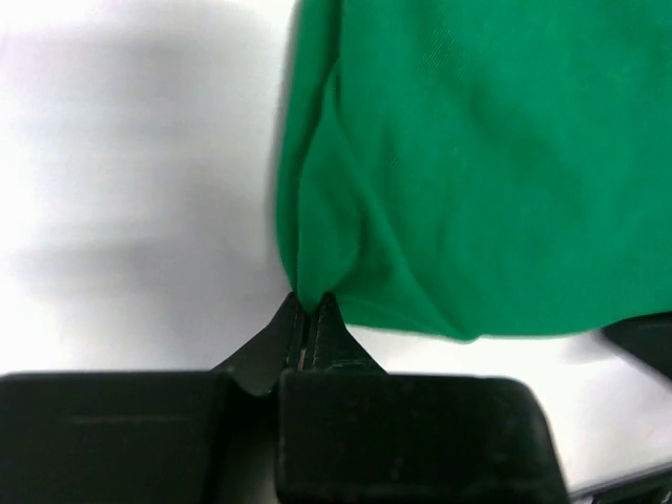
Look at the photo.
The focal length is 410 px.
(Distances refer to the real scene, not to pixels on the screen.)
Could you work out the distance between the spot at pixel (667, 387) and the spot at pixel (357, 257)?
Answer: ~288 mm
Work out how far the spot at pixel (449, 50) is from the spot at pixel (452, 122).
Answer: ~23 mm
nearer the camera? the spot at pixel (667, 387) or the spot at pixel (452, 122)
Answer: the spot at pixel (452, 122)
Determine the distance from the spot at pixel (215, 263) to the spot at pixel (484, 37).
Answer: ~112 mm
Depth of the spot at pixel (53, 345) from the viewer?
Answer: ~135 mm
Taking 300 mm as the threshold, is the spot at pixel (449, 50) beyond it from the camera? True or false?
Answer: false
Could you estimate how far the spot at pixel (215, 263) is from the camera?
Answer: ~136 mm
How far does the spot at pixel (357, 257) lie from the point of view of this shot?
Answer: ~153 mm
